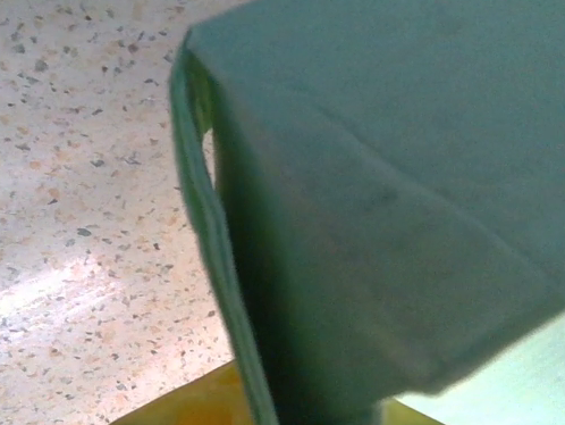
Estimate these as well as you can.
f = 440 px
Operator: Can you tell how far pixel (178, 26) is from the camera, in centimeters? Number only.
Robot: 15.2
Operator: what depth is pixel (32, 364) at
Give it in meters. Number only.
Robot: 0.167
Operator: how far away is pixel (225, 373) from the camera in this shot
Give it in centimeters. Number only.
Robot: 8.0
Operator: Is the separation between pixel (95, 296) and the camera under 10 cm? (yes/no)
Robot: no
